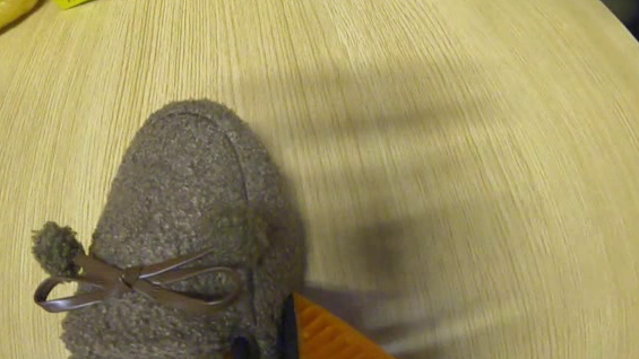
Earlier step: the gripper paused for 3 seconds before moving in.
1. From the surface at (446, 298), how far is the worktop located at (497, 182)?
about 7.7 centimeters
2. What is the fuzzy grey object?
It is a soft slipper or moccasin-style shoe.
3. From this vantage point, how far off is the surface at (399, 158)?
about 20.2 centimeters
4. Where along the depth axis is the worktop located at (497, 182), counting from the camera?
about 19.3 centimeters
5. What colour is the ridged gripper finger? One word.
Orange
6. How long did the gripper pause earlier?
3 seconds
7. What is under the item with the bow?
A light wood-grain surface is under it.
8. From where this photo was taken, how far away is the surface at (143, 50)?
about 24.6 centimeters
